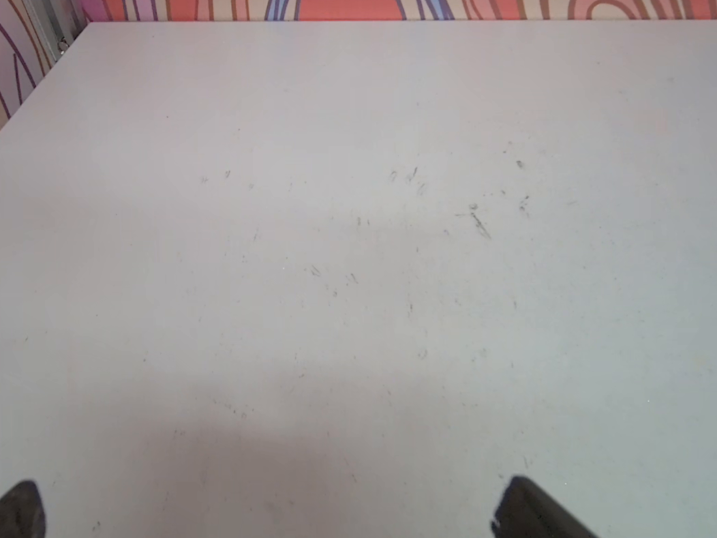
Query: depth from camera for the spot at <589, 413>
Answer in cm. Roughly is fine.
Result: 19cm
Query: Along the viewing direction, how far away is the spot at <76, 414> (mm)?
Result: 169mm
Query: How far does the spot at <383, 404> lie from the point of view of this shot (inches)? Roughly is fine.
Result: 7in
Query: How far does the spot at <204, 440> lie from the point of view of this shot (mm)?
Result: 169mm
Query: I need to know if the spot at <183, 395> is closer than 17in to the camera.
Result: Yes
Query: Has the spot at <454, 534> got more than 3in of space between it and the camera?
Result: Yes
